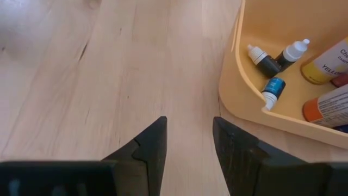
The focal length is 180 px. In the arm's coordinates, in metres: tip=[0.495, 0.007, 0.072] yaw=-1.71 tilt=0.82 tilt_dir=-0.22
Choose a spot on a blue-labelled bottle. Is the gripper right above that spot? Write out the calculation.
Blue-labelled bottle: pixel (273, 88)
Spot straight below the gripper: (178, 148)
Error right in the picture ≈ 0.104 m
Error up in the picture ≈ 0.064 m
Picture right, in the arm's axes = (cos(yaw), sin(yaw)) = (cos(-1.71), sin(-1.71)) = (-0.139, -0.990)
Picture up, in the arm's axes = (-sin(yaw), cos(yaw)) = (0.990, -0.139)
Move = error right × picture right + error up × picture up = 0.104 × (-0.139, -0.990) + 0.064 × (0.990, -0.139) = (0.049, -0.112) m
Goal = tip + move = (0.495, 0.007) + (0.049, -0.112) = (0.544, -0.105) m
Distance to move = √(0.049² + (-0.112)²) = 0.122 m
Lined up (within 0.02 m)? 0.122 ≥ 0.02, so no
